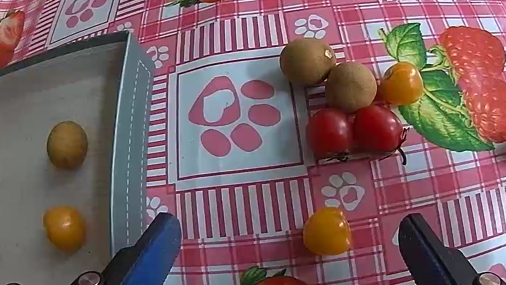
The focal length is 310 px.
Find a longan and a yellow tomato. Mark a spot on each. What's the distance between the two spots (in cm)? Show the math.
Longan: pixel (67, 144), depth ≈ 13.6 cm
Yellow tomato: pixel (402, 83), depth ≈ 13.9 cm
Gap across the image ≈ 17.5 cm
Depth gap = 13.9 - 13.6 = 0.3 cm
Straight-line distance = sqrt(gap across the image^2 + depth gap^2) = sqrt(17.5^2 + 0.3^2) = 17.5 cm
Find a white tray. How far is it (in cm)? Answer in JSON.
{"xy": [125, 110], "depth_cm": 13.1}
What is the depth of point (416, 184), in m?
0.14
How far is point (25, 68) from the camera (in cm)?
15.1
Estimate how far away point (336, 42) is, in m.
0.17
